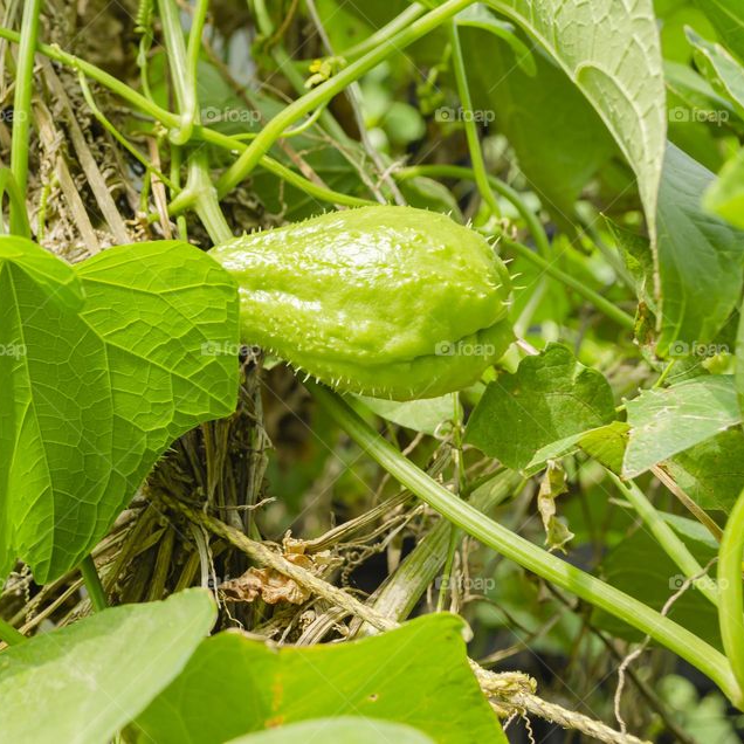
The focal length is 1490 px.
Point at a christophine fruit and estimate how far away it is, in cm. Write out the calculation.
Position in the image: (374, 300)
Edge pixels: (211, 253), (508, 321)
Size in pixels = sqrt((508 - 211)**2 + (321 - 253)**2) = 305 px
Physical size ~ 12.4 cm
Distance from the camera = focal length * physical size / size in pixels = 1490 * 12.4 / 305 = 60.6 cm
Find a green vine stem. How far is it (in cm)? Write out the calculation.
Position in the image: (529, 551)
Edge pixels: (308, 386), (739, 698)
Size in pixels = sqrt((739 - 308)**2 + (698 - 386)**2) = 532 px
Physical size ~ 21.1 cm
Distance from the camera = focal length * physical size / size in pixels = 1490 * 21.1 / 532 = 59.1 cm
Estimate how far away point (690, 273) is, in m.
0.543
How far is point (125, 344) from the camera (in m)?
0.610
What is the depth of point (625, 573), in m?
0.793
